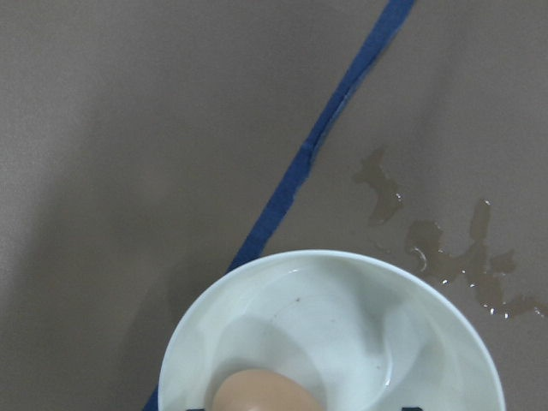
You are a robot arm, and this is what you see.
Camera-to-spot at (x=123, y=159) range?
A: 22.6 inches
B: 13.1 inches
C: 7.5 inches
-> C
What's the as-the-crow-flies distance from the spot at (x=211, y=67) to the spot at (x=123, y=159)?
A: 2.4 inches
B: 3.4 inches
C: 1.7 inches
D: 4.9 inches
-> A
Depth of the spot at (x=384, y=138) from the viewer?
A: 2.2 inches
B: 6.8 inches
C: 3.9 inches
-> B
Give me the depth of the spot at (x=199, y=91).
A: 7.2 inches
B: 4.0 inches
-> A
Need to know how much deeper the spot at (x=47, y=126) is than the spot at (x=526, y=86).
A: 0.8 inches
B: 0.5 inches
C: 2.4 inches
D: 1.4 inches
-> D
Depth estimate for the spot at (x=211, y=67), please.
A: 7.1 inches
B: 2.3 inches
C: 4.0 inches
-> A
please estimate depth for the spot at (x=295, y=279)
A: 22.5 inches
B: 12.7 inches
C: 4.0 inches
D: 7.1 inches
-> D
